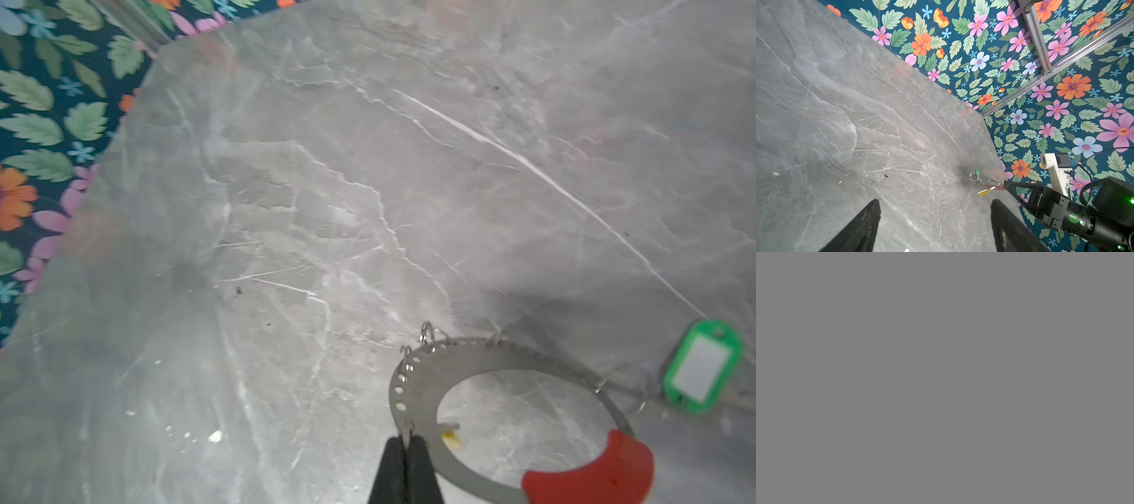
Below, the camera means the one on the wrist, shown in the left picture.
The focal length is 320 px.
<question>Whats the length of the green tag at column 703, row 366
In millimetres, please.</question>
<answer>49 millimeters</answer>
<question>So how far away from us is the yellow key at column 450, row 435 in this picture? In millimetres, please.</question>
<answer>202 millimeters</answer>
